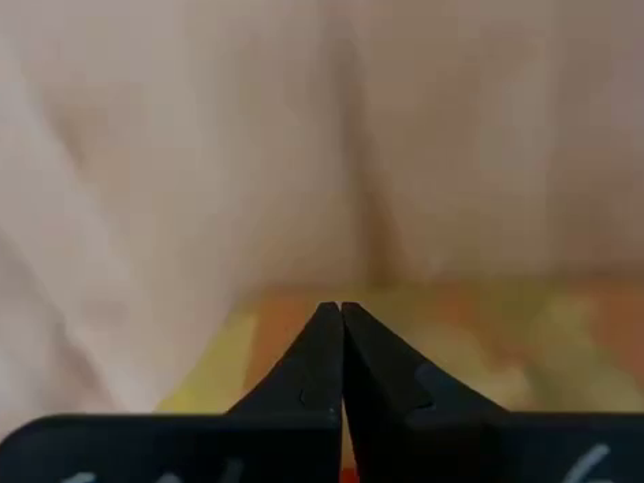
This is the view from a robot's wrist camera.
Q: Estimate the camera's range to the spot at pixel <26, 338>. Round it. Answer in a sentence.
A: Judging by eye, the spot at pixel <26, 338> is 19 centimetres from the camera.
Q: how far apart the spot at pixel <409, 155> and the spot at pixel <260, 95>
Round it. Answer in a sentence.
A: The segment joining the spot at pixel <409, 155> and the spot at pixel <260, 95> has a length of 4 centimetres.
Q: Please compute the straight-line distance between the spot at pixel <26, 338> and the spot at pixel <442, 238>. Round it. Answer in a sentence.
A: The vector from the spot at pixel <26, 338> to the spot at pixel <442, 238> has a length of 18 centimetres.
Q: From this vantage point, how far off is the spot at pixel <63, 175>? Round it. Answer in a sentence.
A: The distance from the camera to the spot at pixel <63, 175> is 14 centimetres.
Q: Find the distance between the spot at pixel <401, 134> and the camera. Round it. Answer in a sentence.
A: From the lens, the spot at pixel <401, 134> is about 12 centimetres away.
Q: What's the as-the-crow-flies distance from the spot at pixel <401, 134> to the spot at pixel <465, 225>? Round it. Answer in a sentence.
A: A straight line from the spot at pixel <401, 134> to the spot at pixel <465, 225> would be 3 centimetres long.
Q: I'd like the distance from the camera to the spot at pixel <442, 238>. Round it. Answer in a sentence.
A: In this image, the depth of the spot at pixel <442, 238> is roughly 14 centimetres.
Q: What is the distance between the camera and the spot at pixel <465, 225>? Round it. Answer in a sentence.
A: The distance from the camera to the spot at pixel <465, 225> comes out to 13 centimetres.
